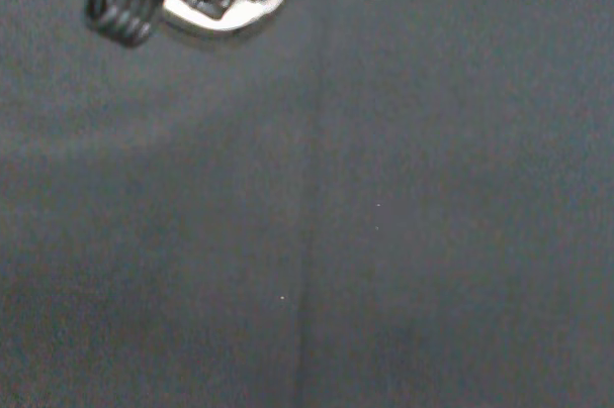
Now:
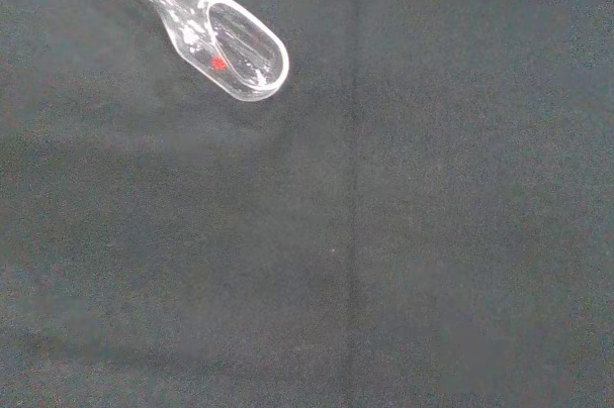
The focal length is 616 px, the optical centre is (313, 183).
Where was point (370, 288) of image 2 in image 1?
[322, 346]
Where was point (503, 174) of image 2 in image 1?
[484, 201]
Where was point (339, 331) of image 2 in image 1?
[281, 404]
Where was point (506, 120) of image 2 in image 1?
[491, 135]
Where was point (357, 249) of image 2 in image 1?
[309, 297]
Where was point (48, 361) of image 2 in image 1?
out of view
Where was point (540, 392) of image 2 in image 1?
out of view
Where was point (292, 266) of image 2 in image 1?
[228, 319]
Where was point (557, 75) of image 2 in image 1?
[551, 82]
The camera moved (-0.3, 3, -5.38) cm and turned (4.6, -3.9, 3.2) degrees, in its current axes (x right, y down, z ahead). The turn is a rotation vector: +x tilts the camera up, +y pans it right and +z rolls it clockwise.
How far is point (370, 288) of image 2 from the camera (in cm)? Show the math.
In image 1: (322, 346)
Lens distortion: small
Without the rotation = (322, 346) rotated by (-4.6, 3.9, -3.2) degrees = (376, 399)
Parallax in y = 399 − 288 = 111 px
Pixels from centre = 399 − 183 = 216 px
Depth = (focal length × move down − pixels from centre × move ahead) / parallax = (616 × 3 − 216 × (-5.38)) / 111 = (1848 − (-1162.08)) / 111 = 3010.08 / 111 = 27.1 cm
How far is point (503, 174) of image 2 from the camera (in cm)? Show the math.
In image 1: (484, 201)
Lens distortion: small
Without the rotation = (484, 201) rotated by (-4.6, 3.9, -3.2) degrees = (533, 241)
Parallax in y = 241 − 174 = 67 px
Pixels from centre = 241 − 183 = 58 px
Depth = (focal length × move down − pixels from centre × move ahead) / parallax = (616 × 3 − 58 × (-5.38)) / 67 = (1848 − (-312.04)) / 67 = 2160.04 / 67 = 32.2 cm
